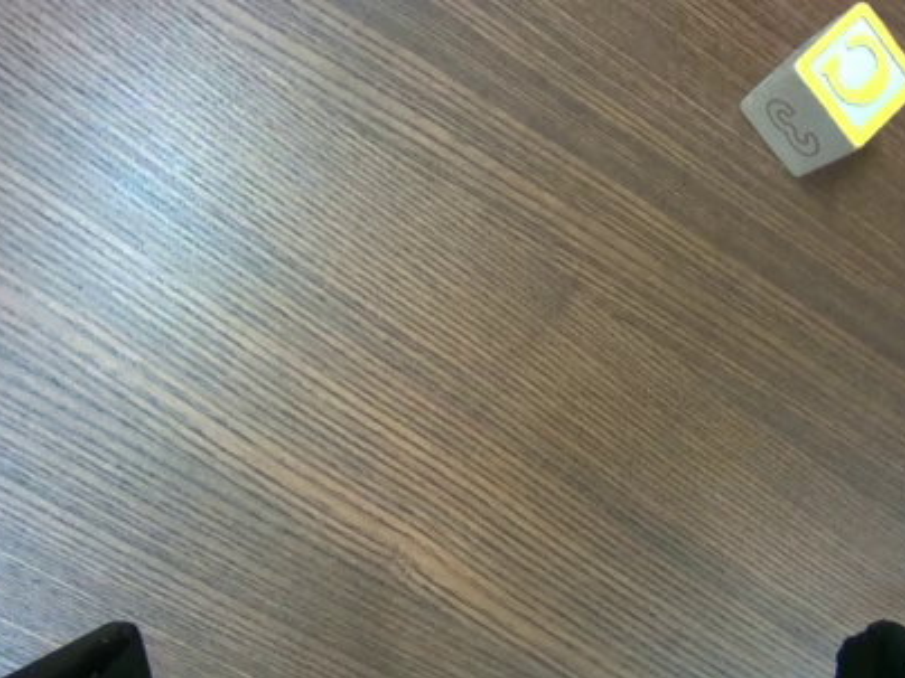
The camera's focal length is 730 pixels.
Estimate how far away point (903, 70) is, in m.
0.20
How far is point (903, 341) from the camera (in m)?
0.24
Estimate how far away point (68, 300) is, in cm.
19.2
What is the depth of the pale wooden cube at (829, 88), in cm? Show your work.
Real span ~ 3.1 cm
Endpoints: (797, 50), (871, 137)
Span in pixels = sqrt((871 - 797)**2 + (137 - 50)**2) = 114 px
Distance = focal length * real span / span in pixels = 730 * 3.1 / 114 = 19.9 cm
